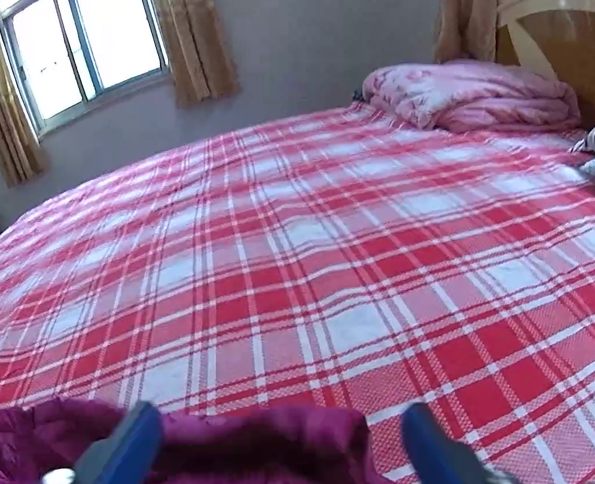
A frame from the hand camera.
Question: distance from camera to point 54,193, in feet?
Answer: 6.6

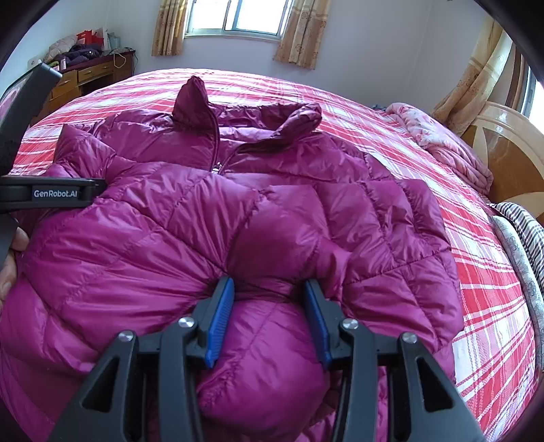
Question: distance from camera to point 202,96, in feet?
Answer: 0.6

